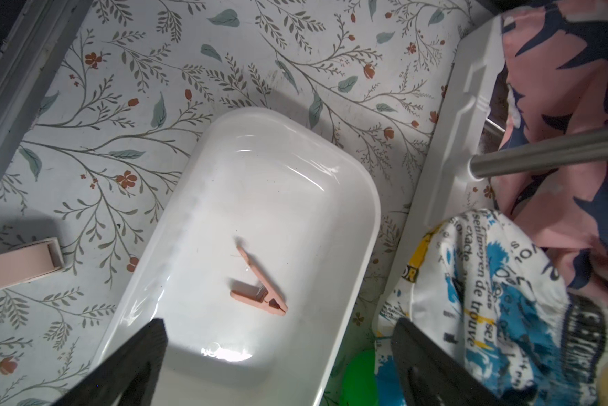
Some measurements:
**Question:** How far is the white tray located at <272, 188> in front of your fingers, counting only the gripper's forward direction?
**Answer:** 15.8 cm

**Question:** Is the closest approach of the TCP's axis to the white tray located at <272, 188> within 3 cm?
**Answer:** Yes

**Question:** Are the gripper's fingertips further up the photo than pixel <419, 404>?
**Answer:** Yes

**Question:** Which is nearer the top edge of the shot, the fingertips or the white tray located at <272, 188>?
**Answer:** The white tray located at <272, 188>

